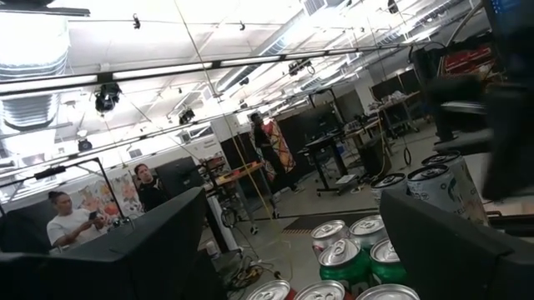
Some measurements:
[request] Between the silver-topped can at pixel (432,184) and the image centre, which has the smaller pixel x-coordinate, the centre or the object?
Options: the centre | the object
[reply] the centre
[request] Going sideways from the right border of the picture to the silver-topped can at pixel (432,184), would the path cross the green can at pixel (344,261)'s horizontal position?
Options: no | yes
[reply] no
